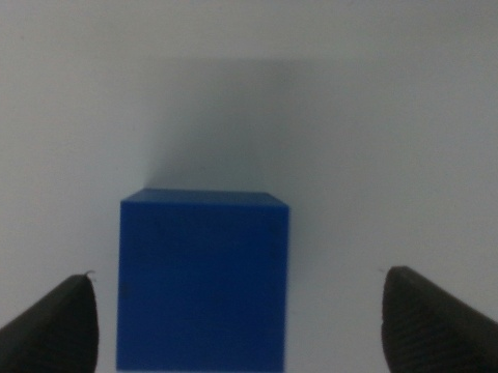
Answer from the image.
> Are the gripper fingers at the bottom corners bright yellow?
No, they're black.
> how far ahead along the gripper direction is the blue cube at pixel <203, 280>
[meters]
Approximately 0.026m
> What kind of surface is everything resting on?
It's a plain, smooth, light grey surface.
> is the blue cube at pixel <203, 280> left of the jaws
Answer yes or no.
Yes
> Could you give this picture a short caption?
Blue block between dark gripper fingers
